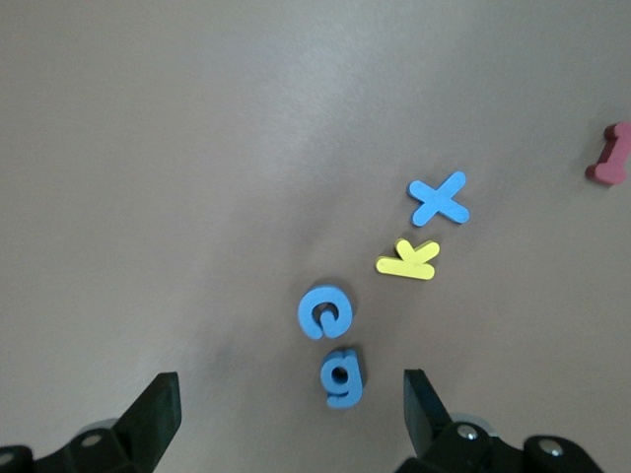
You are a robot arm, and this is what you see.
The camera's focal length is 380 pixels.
Suppose a calibration error shifted a marker from the small blue digit @ (340, 374) to the blue cross @ (437, 201). In which direction is the shift, right or left?
a: right
b: left
Answer: a
To push the blue cross @ (437, 201) off the nearer of the photo's left and right edges, which side of it do I poke, left or right?
a: right
b: left
Answer: b
